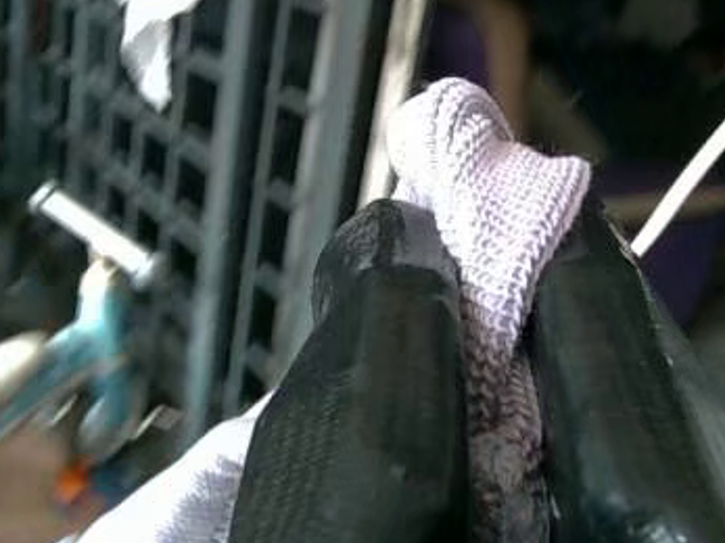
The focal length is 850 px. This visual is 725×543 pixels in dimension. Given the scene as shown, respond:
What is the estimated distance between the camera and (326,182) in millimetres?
1126

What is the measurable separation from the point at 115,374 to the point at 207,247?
0.280 metres

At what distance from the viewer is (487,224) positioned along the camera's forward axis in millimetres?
75

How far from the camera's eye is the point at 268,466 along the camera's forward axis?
6.1cm

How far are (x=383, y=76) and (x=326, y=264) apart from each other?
1.021m

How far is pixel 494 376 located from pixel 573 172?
0.022 meters

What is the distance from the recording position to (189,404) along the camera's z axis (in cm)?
135.6

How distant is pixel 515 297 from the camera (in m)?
0.071

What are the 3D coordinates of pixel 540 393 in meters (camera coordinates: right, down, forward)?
(0.014, 0.009, 0.067)

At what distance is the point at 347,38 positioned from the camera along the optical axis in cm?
103.9

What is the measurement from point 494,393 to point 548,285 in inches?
0.41

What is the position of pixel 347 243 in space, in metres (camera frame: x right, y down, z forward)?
(-0.001, -0.003, 0.078)

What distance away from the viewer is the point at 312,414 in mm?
62

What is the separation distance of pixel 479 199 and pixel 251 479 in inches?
1.24

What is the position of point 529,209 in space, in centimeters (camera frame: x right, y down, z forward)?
(1.5, -0.6, 7.5)

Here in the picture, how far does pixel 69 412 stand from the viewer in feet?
4.683

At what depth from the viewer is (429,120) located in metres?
0.087
